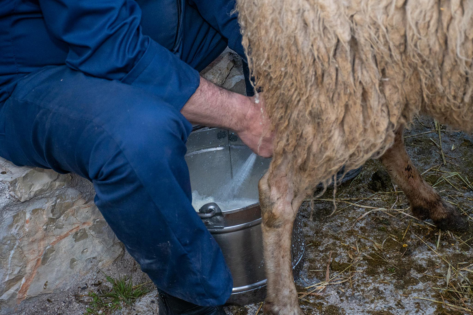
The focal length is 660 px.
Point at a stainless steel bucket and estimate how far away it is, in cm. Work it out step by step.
Location: (238, 221)
Edges: (206, 129), (263, 298)
Apparent size = √((263 - 206)² + (298 - 129)²) = 178 px
Actual size ≈ 35.0 cm
Distance = focal length · actual size / apparent size = 660 · 35.0 / 178 = 129.8 cm
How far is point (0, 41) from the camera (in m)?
1.104
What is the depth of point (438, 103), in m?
1.073
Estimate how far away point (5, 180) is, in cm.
122.3
